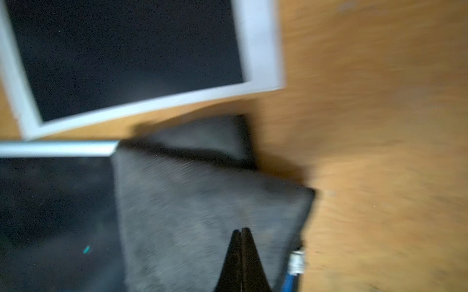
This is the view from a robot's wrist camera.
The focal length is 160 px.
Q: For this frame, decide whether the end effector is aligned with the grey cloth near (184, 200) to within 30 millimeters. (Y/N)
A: N
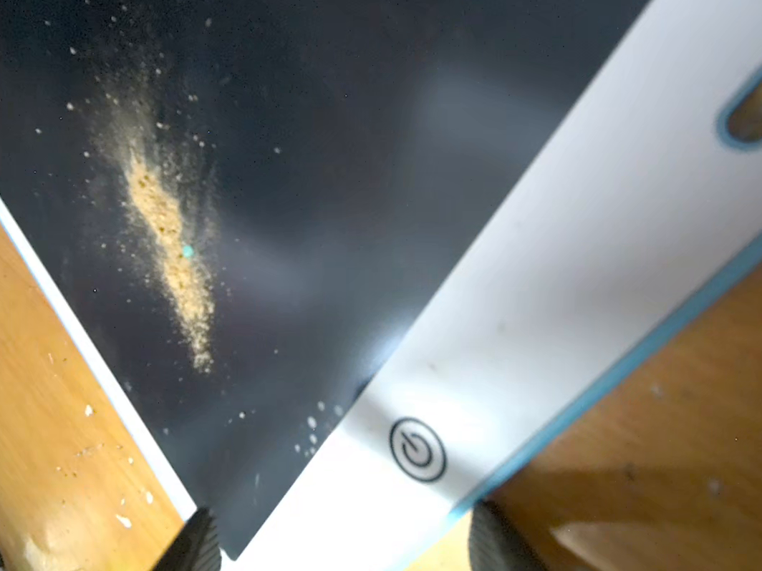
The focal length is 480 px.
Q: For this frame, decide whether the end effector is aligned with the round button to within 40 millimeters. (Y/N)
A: Y
